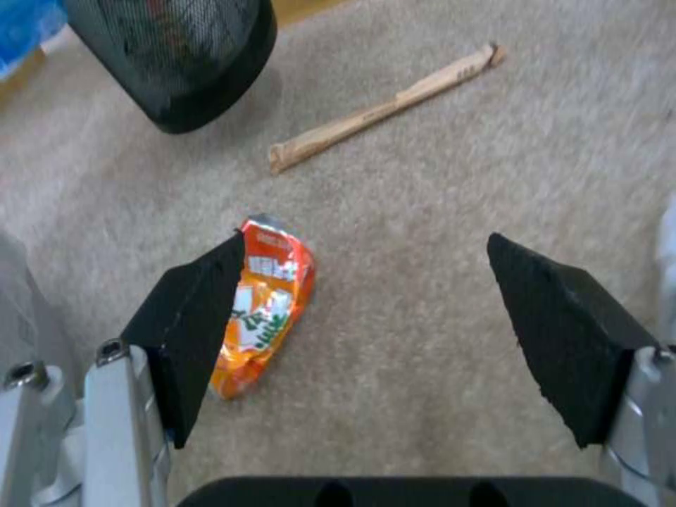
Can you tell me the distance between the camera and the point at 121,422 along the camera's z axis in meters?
0.064

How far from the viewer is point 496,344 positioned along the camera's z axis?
8.96 inches

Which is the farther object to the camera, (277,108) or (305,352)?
(277,108)

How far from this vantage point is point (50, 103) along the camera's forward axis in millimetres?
697

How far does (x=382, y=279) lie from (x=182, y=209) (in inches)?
9.78

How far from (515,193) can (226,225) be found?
27.3cm

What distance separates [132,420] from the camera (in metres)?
0.065

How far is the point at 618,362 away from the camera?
0.075 m

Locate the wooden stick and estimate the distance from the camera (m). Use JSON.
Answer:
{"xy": [384, 108], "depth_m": 0.369}

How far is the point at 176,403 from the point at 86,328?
0.322 meters

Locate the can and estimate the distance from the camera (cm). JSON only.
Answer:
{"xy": [266, 309], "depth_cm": 24.7}

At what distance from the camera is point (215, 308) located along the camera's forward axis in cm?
10.7

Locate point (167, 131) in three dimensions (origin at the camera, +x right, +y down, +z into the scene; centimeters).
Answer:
(-20.3, -10.7, 40.4)

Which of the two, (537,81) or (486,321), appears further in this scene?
(537,81)

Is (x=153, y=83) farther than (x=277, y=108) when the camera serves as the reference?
No

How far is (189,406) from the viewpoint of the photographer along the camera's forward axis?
0.089m

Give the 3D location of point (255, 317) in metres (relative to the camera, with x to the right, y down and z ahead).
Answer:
(-0.060, 0.035, 0.245)

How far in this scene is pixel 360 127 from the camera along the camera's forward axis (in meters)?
0.372

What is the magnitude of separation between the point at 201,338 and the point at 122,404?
3.1 centimetres
